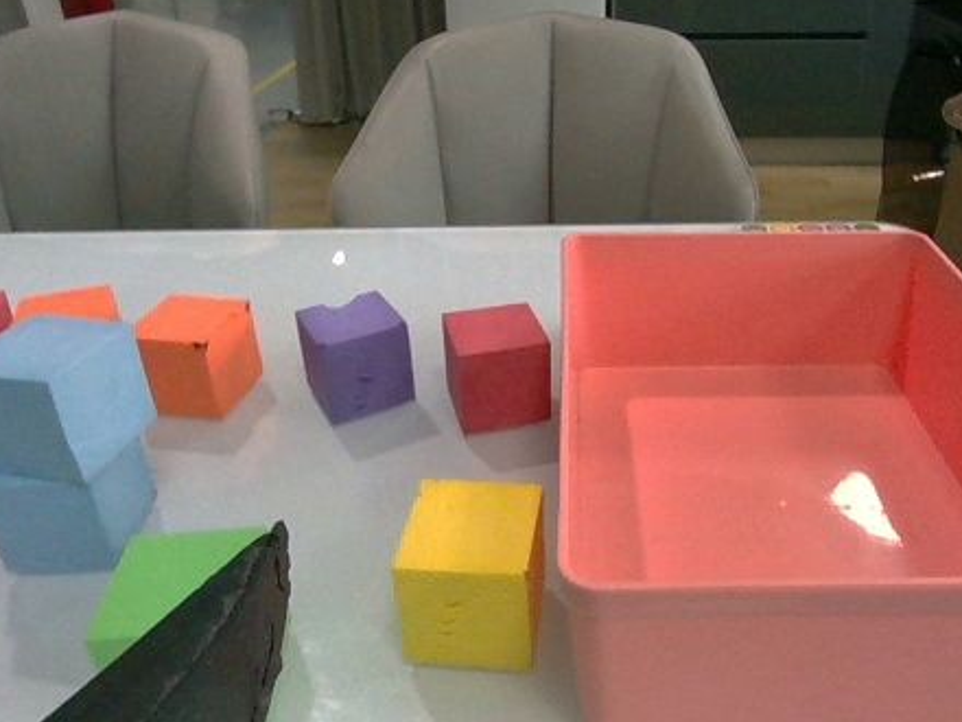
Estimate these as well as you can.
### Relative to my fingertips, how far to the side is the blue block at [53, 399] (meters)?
0.24 meters to the left.

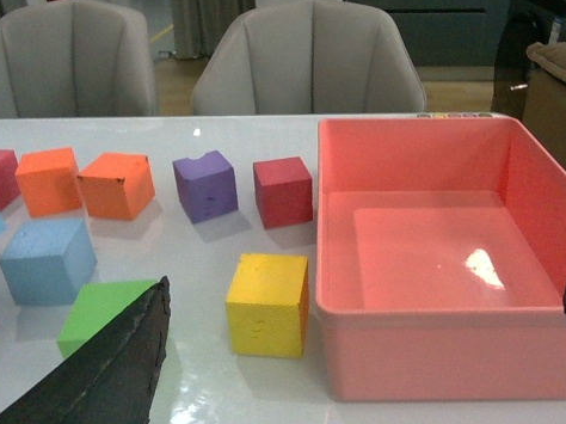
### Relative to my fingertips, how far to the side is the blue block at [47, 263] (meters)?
0.25 meters to the left.

